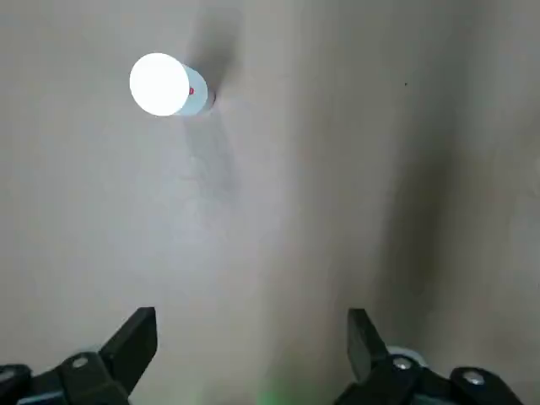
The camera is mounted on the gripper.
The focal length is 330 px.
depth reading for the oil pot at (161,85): 32.3 cm
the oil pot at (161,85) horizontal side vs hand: Left
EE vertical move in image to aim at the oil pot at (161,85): Up
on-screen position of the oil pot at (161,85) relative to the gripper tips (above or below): Above
